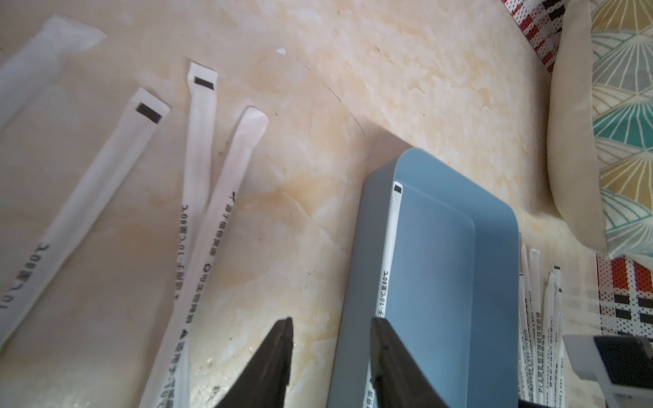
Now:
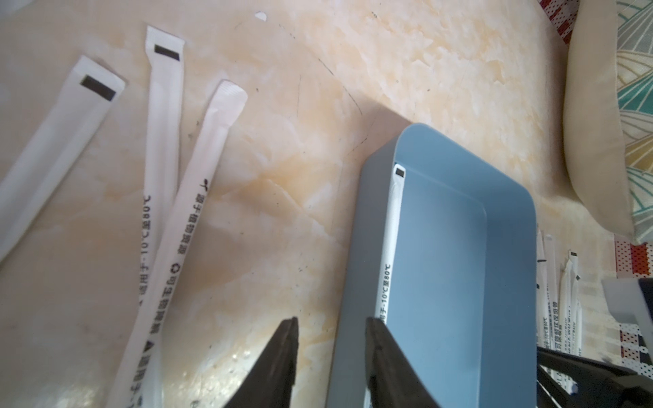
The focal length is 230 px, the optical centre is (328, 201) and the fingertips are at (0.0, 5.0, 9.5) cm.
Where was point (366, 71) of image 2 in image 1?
[369, 98]
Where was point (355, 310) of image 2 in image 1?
[356, 311]
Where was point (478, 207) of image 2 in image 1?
[467, 222]
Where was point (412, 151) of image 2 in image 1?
[410, 171]
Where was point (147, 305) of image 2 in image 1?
[182, 299]
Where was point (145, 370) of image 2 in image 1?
[180, 354]
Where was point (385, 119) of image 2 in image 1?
[385, 140]
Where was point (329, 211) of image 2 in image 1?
[334, 221]
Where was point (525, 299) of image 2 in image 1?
[509, 310]
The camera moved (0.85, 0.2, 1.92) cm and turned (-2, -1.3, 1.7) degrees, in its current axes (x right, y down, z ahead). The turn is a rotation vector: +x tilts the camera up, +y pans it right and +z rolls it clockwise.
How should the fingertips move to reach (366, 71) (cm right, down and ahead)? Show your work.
Match in image 1: (369, 98)
Lens distortion: small
Without the rotation = (369, 98) rotated by (2, 1.3, -1.7) degrees = (372, 86)
Shift in y = 86 − 71 = 15 px
Pixels from centre = 86 − 201 = -115 px
Depth = (focal length × move down − pixels from centre × move ahead) / shift = (230 × 0.2 − (-115) × 1.92) / 15 = (46 − (-220.8)) / 15 = 266.8 / 15 = 17.8 cm
Right of the camera ≈ 2.9 cm
Down from the camera ≈ -9.5 cm
From the fingertips = (right, down, depth) − fingertips = (2.9, -9.5, 17.8) − (0.0, 5.0, 9.5) = (2.9, -14.5, 8.3) cm
Would closing now pinch that exact spot? no
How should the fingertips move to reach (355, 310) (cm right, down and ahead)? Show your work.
Match in image 1: (356, 311)
Lens distortion: small
Without the rotation = (356, 311) rotated by (2, 1.3, -1.7) degrees = (364, 301)
Shift in x = 364 − 355 = 9 px, too small to triangulate
Depth ≈ 13.5 cm
Right of the camera ≈ 1.5 cm
Down from the camera ≈ 6.0 cm
From the fingertips = (right, down, depth) − fingertips = (1.5, 6.0, 13.5) − (0.0, 5.0, 9.5) = (1.5, 1.0, 4.0) cm
Would closing now pinch that exact spot? no
